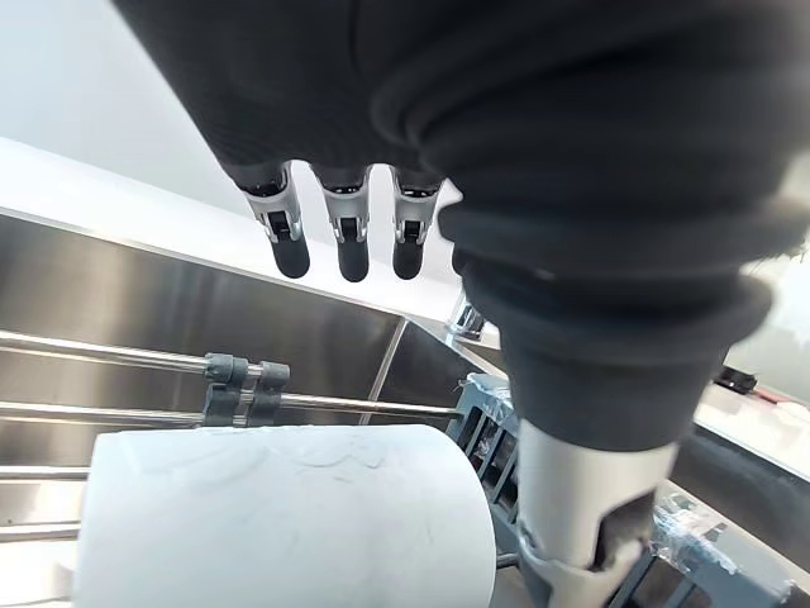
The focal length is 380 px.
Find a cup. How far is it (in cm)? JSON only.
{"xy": [285, 513], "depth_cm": 9.6}
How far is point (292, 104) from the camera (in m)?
0.076
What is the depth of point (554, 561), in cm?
10.5
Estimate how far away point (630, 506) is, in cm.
9.4
